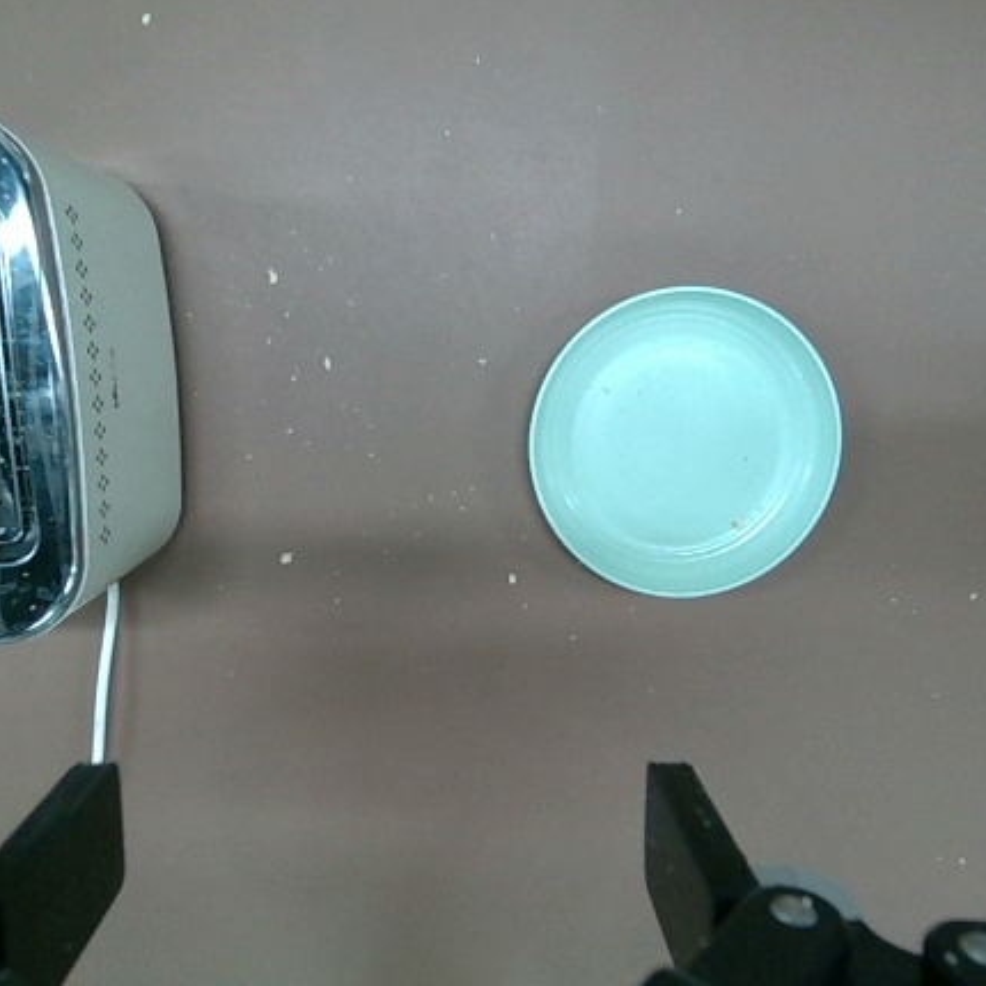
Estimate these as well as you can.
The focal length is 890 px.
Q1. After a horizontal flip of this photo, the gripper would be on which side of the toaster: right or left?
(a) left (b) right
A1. (a)

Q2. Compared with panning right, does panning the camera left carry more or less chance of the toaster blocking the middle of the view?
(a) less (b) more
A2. (b)

